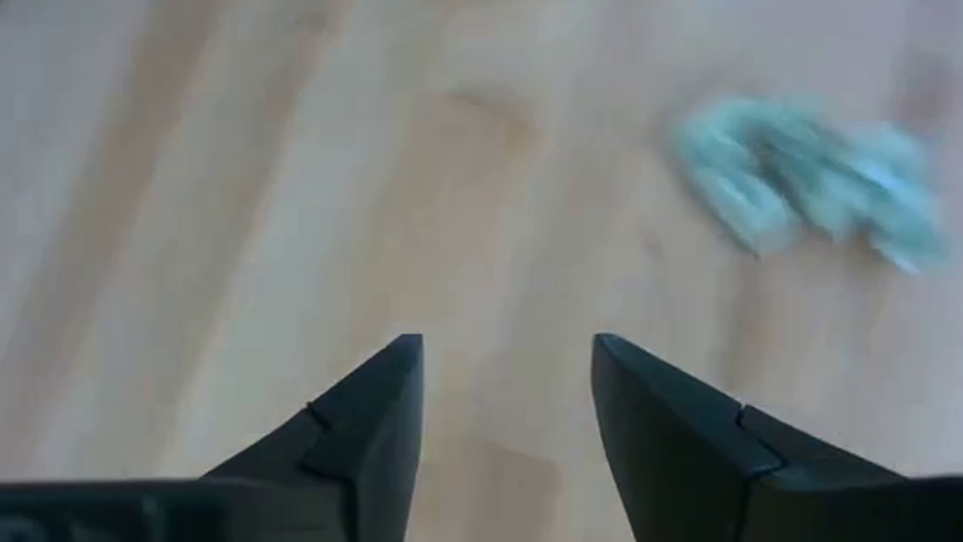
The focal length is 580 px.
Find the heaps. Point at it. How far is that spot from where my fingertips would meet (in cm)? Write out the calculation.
Where the fingertips would meet: pixel (521, 366), depth ≈ 10.9 cm
Heaps: pixel (807, 175), depth ≈ 21.6 cm
Forward = object depth − fingertip depth = 21.6 − 10.9 = 10.7 cm
Right of the fingertips ≈ 11.8 cm
Down from the fingertips ≈ -5.3 cm
Total distance = √(forward² + right² + down²) = √(10.7² + 11.8² + (-5.3)²) = 16.8 cm
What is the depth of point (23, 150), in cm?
22.4
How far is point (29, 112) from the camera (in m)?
0.227
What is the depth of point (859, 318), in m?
0.212
